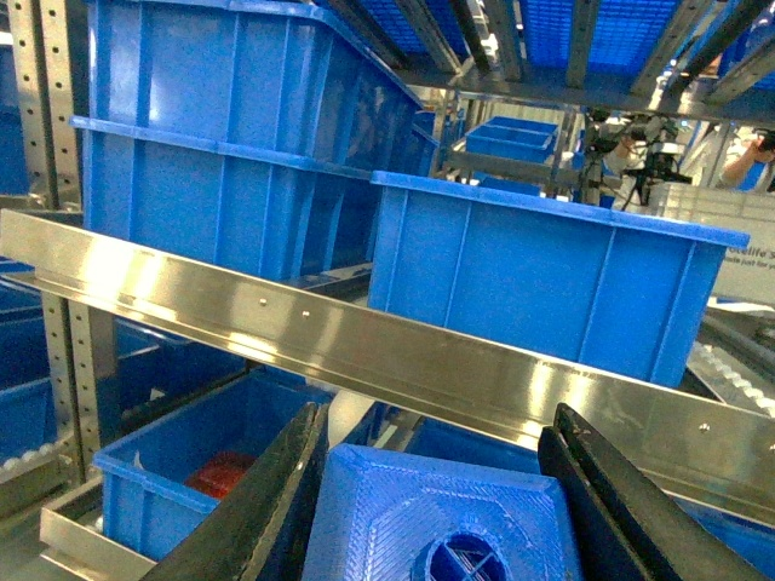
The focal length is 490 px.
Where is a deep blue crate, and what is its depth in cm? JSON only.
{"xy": [264, 75], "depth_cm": 57.5}
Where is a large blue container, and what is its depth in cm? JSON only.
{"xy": [154, 511], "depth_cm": 81.5}
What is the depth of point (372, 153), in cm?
80.4
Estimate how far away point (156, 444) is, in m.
0.961
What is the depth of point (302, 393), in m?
1.250
